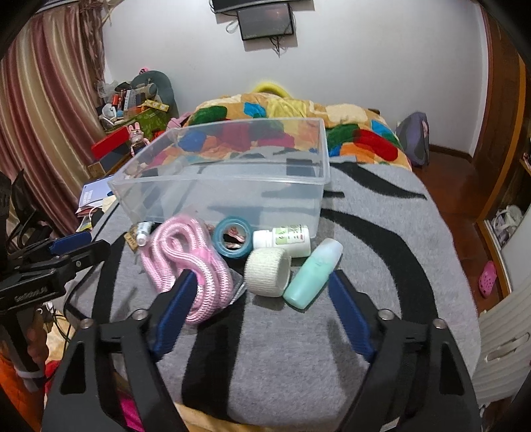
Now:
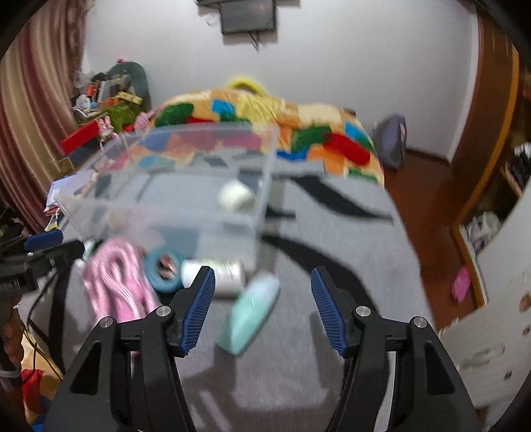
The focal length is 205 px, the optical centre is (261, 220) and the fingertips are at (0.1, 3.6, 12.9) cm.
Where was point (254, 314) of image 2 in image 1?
[321, 271]
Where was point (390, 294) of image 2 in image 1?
[432, 256]
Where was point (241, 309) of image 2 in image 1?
[310, 266]
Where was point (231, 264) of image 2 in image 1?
[301, 227]
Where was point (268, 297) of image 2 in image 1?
[333, 256]
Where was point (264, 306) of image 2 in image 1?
[329, 264]
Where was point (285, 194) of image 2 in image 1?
[332, 177]
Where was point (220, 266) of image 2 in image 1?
[291, 230]
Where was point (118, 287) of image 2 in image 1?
[184, 255]
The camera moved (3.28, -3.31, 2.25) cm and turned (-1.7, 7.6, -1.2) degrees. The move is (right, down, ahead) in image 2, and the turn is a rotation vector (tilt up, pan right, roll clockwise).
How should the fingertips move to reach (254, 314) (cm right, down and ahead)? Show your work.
Same point in image 1: (321, 271)
Lens distortion: too large to triangulate
Depth by eye ≈ 14.2 cm
Right of the camera ≈ -0.5 cm
Down from the camera ≈ 7.0 cm
From the fingertips = (right, down, depth) - fingertips = (-0.5, 7.0, 14.2) - (0.1, 3.6, 12.9) = (-0.6, 3.4, 1.3) cm
If I closed now, would that point be between the fingertips? no
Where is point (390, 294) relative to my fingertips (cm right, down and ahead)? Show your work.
Same point in image 1: (432, 256)
Lens distortion: too large to triangulate
Depth by eye ≈ 15.5 cm
Right of the camera ≈ 12.2 cm
Down from the camera ≈ 6.9 cm
From the fingertips = (right, down, depth) - fingertips = (12.2, 6.9, 15.5) - (0.1, 3.6, 12.9) = (12.1, 3.3, 2.6) cm
If I closed now, would that point be between the fingertips? no
